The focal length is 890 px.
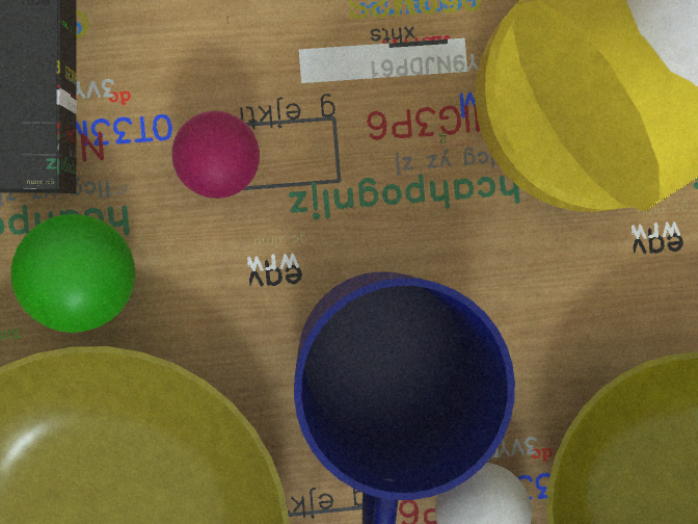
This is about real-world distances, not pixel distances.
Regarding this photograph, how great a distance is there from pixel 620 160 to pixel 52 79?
0.870 feet

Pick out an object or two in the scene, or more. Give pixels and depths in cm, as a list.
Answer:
- ball [73, 272]: 40.6 cm
- mug [401, 388]: 46.5 cm

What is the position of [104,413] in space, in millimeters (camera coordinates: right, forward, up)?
(-124, 456, -77)

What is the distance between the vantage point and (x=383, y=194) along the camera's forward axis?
467 mm

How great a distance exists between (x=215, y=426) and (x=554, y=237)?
7.89 inches

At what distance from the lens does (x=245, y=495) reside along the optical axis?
450mm

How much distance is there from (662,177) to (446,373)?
18.7 cm

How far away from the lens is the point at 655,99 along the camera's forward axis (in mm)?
295

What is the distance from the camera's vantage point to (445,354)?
466mm

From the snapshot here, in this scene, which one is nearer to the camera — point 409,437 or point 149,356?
point 149,356

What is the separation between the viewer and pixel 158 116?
46.2cm

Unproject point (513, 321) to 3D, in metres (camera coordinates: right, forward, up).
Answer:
(0.087, 0.471, -0.032)

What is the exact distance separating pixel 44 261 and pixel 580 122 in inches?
9.49

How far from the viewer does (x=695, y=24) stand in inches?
10.39

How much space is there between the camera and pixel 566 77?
1.104 ft

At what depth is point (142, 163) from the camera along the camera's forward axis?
0.46 meters
